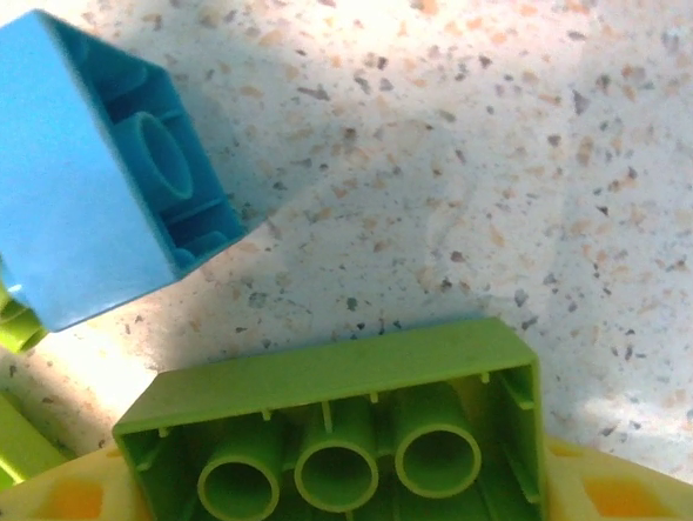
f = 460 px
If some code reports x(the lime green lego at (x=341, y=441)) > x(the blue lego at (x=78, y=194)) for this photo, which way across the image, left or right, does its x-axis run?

right

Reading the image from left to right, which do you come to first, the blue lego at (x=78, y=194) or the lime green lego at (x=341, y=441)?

the blue lego

